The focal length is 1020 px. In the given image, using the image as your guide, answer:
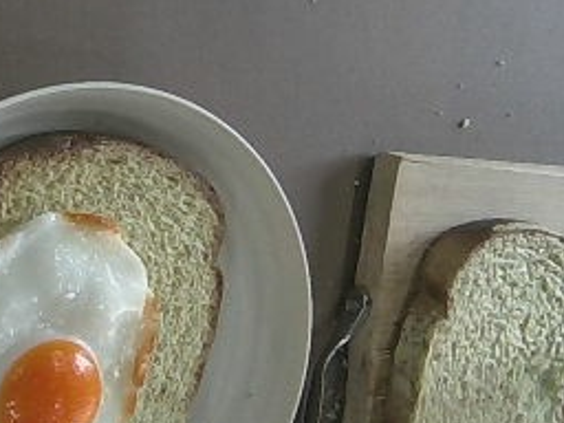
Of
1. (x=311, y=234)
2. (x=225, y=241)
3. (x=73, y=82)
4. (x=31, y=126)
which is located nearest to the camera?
(x=31, y=126)

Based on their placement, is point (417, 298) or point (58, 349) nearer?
point (58, 349)

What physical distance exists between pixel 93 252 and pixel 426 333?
0.555 feet

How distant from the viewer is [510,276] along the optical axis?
1.558ft

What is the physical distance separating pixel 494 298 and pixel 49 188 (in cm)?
22.1

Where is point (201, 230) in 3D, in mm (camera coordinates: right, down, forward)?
(-30, 7, 381)

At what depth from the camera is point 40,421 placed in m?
0.34

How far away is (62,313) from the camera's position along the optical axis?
0.34 metres

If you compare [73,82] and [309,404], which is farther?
[309,404]

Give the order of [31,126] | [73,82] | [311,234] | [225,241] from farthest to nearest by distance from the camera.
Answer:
[311,234]
[225,241]
[73,82]
[31,126]

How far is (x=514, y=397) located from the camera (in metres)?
0.50

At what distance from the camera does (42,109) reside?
332mm

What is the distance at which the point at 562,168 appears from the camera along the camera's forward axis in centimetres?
52.2

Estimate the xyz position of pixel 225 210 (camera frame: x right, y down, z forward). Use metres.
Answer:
(-0.022, 0.000, 0.395)

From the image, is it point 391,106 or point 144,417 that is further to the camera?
point 391,106

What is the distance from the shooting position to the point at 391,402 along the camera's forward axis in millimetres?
460

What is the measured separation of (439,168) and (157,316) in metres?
0.16

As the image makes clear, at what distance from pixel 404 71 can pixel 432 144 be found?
0.132 feet

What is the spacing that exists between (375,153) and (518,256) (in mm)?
81

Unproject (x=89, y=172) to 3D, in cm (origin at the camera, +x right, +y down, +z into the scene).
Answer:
(-6.6, -1.3, 34.6)

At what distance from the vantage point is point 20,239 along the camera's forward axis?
326 mm

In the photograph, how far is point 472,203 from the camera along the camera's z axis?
47.9 cm

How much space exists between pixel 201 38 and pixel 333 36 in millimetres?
68
